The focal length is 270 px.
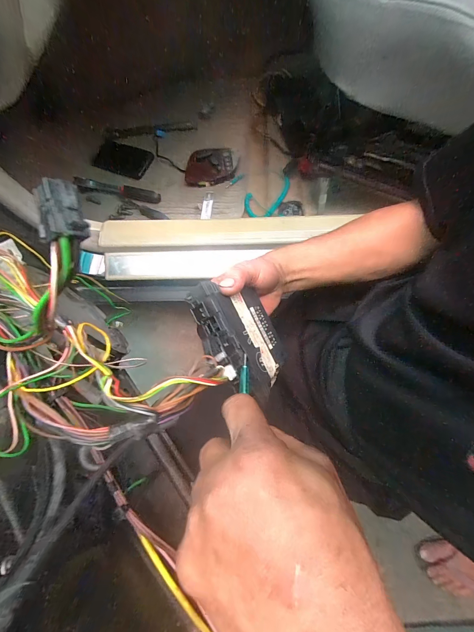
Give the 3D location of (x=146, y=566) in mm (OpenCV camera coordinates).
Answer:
(-65, 181, 196)

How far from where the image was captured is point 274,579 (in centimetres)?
11.4

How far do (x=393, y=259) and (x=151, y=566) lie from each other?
395 mm

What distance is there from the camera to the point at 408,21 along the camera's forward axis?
292 mm

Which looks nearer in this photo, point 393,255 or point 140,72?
point 393,255

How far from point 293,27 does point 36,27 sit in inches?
16.13

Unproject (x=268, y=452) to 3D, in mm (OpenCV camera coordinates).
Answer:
(15, 67, 133)

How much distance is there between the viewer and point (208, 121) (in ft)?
2.275

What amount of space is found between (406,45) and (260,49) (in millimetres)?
353

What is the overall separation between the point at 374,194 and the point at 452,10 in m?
0.294

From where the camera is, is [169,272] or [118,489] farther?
[169,272]

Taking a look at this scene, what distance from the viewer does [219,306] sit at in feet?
0.820

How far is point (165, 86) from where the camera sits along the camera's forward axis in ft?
2.030

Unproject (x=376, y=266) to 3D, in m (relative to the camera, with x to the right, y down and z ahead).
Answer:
(0.180, -0.064, 0.351)

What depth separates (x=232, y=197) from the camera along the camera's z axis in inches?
25.55

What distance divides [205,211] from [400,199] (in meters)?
0.421

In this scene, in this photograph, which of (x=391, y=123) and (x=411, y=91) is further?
(x=391, y=123)

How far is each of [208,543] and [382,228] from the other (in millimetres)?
360

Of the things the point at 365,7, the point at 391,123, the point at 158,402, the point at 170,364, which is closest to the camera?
the point at 158,402

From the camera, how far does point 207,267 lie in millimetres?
522

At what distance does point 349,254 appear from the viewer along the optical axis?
1.134ft

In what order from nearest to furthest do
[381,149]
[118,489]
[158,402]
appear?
[158,402] → [118,489] → [381,149]

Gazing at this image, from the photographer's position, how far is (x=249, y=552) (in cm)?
11.9
